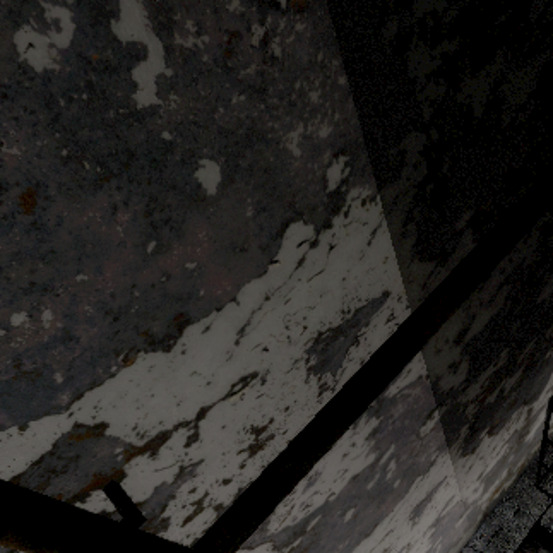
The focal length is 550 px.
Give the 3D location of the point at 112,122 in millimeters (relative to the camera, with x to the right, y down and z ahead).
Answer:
(-964, -912, 3636)

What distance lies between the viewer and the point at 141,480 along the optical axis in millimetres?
5345

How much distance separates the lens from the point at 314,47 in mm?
4310

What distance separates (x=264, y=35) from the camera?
158 inches

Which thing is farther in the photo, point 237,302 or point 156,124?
point 237,302

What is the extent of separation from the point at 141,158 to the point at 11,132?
77 centimetres

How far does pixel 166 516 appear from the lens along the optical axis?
5885 mm

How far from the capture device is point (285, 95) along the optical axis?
171 inches

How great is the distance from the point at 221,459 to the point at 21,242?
3421 mm

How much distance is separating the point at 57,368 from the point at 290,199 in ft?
7.45

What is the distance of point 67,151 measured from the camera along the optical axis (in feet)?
11.7

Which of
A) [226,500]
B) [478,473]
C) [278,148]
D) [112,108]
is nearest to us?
[112,108]

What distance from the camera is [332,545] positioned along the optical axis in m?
9.63

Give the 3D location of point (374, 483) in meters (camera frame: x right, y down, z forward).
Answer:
(1.79, 3.79, 9.51)

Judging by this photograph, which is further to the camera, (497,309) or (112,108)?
(497,309)

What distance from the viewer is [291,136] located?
4570mm

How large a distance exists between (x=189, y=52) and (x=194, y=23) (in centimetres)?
17

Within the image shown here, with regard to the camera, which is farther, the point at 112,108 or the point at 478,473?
the point at 478,473

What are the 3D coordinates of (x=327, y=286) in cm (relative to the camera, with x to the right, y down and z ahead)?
(57, 13, 581)

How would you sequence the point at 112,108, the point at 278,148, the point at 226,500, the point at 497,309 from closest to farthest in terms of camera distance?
1. the point at 112,108
2. the point at 278,148
3. the point at 226,500
4. the point at 497,309

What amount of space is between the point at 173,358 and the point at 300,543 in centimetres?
537

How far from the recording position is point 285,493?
1.97m

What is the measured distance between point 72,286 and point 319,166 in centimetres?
224
